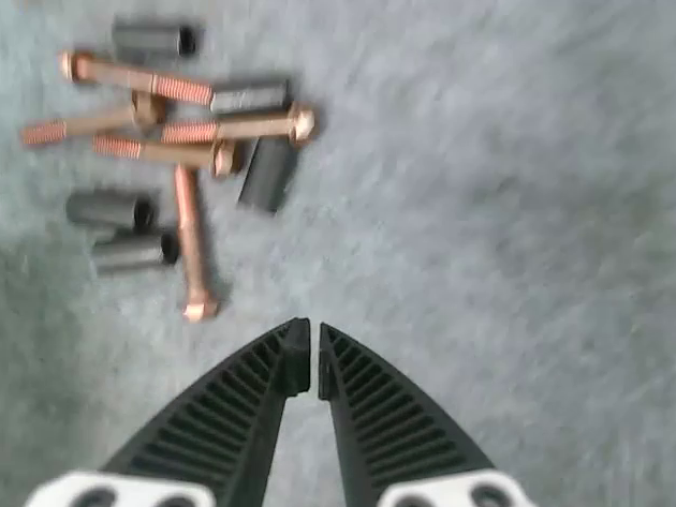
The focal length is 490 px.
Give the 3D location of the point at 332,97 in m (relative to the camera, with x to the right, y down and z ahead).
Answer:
(-0.003, -0.073, 0.228)

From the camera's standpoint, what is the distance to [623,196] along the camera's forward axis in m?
0.22

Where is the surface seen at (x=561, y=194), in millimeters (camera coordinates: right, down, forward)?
(99, -26, 218)

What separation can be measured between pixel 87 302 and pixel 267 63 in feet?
0.48

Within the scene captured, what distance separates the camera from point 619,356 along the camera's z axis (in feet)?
0.71

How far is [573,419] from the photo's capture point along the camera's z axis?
0.22 metres

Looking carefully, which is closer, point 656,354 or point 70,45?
point 656,354

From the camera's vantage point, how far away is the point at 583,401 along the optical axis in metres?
0.22

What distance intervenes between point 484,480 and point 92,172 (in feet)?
0.75

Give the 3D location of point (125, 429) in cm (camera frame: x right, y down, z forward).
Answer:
(-10.5, 8.7, 24.1)

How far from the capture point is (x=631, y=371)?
0.22 metres

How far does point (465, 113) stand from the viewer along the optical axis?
0.729 feet

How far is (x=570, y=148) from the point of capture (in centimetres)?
21.8

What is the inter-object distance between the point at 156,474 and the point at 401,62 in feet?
0.66

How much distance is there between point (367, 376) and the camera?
0.369 ft

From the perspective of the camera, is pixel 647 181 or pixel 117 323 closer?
pixel 647 181

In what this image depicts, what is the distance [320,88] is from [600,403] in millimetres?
190

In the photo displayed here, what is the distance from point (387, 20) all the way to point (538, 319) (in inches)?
6.01

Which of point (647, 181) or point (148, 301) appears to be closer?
point (647, 181)

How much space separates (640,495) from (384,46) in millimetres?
231

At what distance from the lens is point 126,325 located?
9.44 inches
